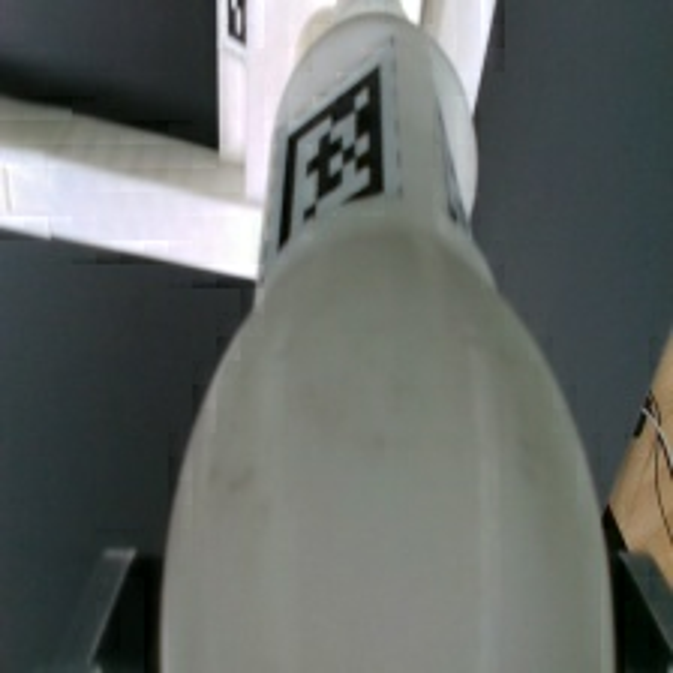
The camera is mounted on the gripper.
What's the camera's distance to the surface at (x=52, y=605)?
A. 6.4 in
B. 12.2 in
B
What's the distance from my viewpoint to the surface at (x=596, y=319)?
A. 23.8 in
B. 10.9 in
B
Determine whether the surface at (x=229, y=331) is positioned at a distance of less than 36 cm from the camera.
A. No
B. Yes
B
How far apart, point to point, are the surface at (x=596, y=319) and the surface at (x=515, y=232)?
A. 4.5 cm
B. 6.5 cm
B
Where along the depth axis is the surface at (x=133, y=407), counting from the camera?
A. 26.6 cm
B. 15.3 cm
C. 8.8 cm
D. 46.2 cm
A
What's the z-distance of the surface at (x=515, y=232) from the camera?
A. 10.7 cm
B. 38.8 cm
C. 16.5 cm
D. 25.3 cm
D
